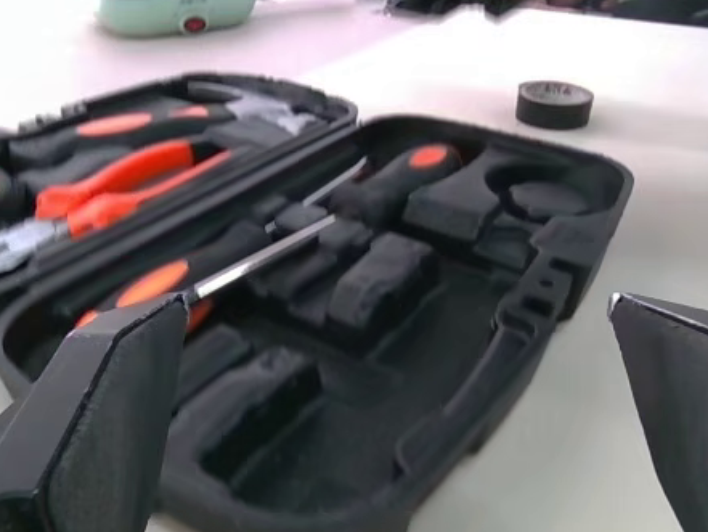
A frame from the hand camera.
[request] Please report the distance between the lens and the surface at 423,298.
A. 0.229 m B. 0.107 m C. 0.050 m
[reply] A. 0.229 m
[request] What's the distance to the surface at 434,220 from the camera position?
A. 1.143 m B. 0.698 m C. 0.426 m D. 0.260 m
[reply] D. 0.260 m
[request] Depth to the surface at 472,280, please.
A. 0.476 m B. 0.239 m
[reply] B. 0.239 m
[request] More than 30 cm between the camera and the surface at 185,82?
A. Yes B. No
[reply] A. Yes
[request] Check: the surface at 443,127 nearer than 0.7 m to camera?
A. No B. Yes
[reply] B. Yes
